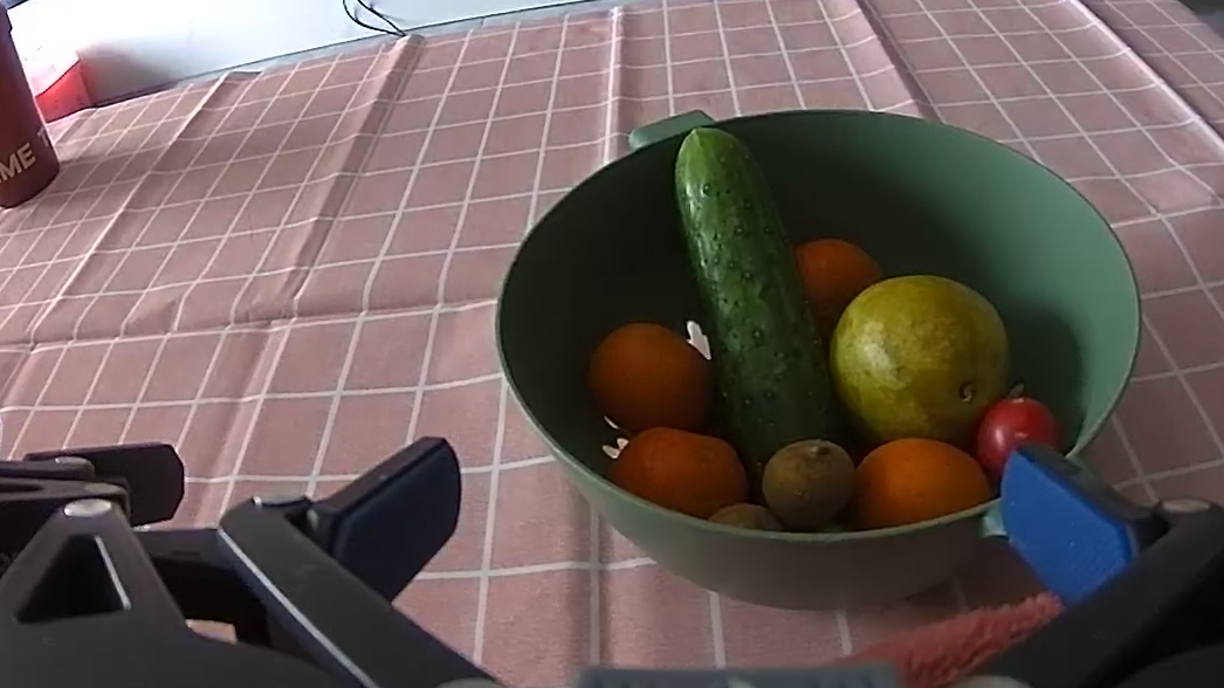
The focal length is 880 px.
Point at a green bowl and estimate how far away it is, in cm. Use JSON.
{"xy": [1088, 249], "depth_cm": 28.0}
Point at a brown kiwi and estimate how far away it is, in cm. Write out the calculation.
Position in the image: (808, 483)
Edge pixels: (761, 485), (855, 485)
Size in pixels = 855 - 761 = 94 px
Actual size ≈ 2.8 cm
Depth = focal length * actual size / size in pixels = 880 * 2.8 / 94 = 26.2 cm
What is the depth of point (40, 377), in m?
0.366
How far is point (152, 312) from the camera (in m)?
0.403
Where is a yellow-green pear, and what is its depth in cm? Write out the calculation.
Position in the image: (919, 360)
Edge pixels: (830, 354), (1009, 364)
Size in pixels = sqrt((1009 - 830)^2 + (364 - 354)^2) = 179 px
Actual size ≈ 5.9 cm
Depth = focal length * actual size / size in pixels = 880 * 5.9 / 179 = 29.0 cm
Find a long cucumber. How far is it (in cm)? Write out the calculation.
Position in the image: (749, 308)
Edge pixels: (703, 307), (803, 286)
Size in pixels = sqrt((803 - 703)^2 + (307 - 286)^2) = 102 px
Actual size ≈ 3.5 cm
Depth = focal length * actual size / size in pixels = 880 * 3.5 / 102 = 30.2 cm
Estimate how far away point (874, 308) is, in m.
0.284
